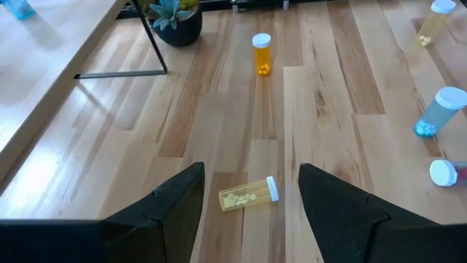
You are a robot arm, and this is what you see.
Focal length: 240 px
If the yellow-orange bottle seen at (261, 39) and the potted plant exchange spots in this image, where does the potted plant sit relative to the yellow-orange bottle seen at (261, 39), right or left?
Right

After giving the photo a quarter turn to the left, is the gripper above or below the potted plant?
Above

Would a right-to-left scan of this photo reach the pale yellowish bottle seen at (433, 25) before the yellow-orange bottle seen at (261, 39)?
Yes

